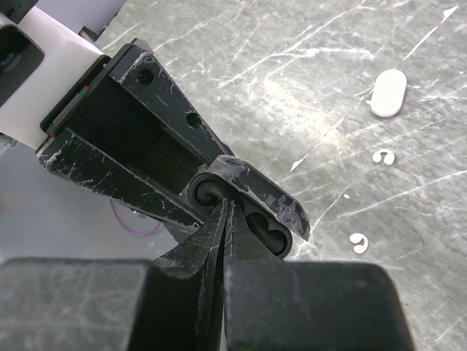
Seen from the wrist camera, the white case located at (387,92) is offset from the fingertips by 0.208 m right.
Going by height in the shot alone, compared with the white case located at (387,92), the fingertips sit lower.
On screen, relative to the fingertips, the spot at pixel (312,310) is lower.
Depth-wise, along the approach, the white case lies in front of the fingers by 0.258 m.
